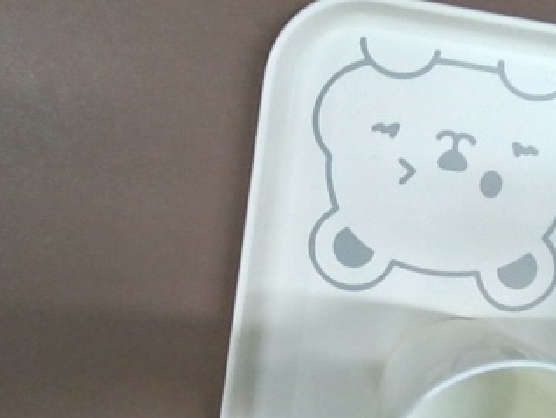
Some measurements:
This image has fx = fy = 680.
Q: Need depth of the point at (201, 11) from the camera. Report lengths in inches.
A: 9.7
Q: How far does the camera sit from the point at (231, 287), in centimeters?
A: 25.4
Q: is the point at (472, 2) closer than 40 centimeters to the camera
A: Yes.
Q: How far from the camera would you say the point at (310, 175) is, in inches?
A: 9.6
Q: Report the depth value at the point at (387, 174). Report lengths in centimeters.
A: 24.3
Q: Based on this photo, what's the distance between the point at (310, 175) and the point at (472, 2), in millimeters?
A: 86
